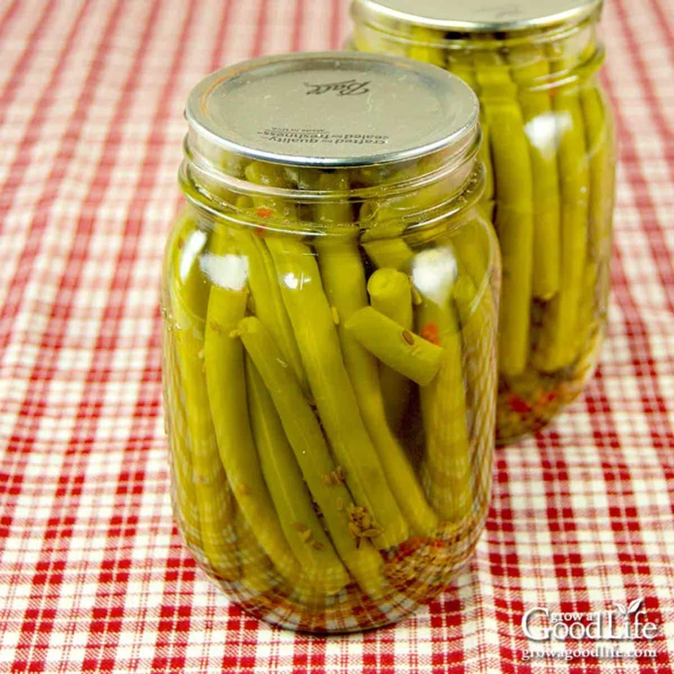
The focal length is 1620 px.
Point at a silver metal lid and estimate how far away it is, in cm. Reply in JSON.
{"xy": [333, 108], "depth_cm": 38.4}
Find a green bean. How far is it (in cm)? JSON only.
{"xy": [196, 405], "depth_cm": 39.3}
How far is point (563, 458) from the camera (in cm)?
48.6
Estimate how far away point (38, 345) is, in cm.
53.9
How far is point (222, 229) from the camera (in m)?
0.380
